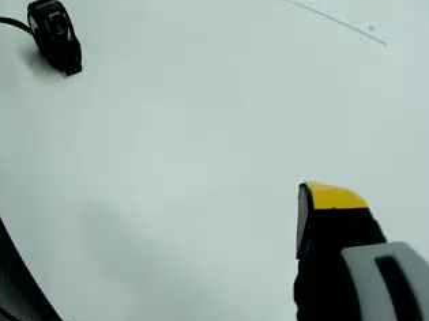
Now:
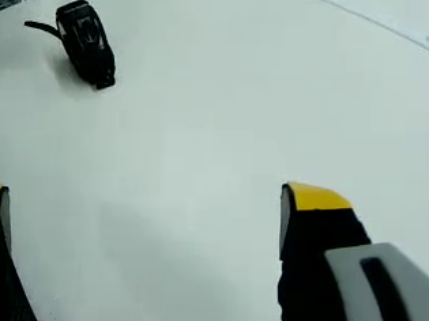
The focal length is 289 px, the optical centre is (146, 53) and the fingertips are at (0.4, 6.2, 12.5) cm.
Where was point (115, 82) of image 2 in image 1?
[82, 70]
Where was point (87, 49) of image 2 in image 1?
[57, 41]
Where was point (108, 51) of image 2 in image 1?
[75, 41]
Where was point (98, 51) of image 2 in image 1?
[67, 42]
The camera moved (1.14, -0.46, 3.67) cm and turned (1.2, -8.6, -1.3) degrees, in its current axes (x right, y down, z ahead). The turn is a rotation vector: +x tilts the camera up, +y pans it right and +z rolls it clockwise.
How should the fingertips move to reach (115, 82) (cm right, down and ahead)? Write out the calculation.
Same point in image 1: (82, 70)
Lens distortion: too large to triangulate
Depth by eye ≈ 33.5 cm
Right of the camera = (x - centre x) · depth / focal length = (115 - 146) · 33.5 / 289 = -3.6 cm
Down from the camera = (y - centre y) · depth / focal length = (82 - 53) · 33.5 / 289 = 3.4 cm
From the fingertips = (right, down, depth) - fingertips = (-3.6, 3.4, 33.5) - (0.4, 6.2, 12.5) = (-4.0, -2.8, 21.0) cm
Between the fingers? no
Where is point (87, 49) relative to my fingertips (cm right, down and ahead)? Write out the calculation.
Same point in image 1: (57, 41)
Lens distortion: too large to triangulate
Depth by eye ≈ 31.6 cm
Right of the camera = (x - centre x) · depth / focal length = (87 - 146) · 31.6 / 289 = -6.5 cm
Down from the camera = (y - centre y) · depth / focal length = (49 - 53) · 31.6 / 289 = -0.4 cm
From the fingertips = (right, down, depth) - fingertips = (-6.5, -0.4, 31.6) - (0.4, 6.2, 12.5) = (-6.9, -6.6, 19.1) cm
Between the fingers? no
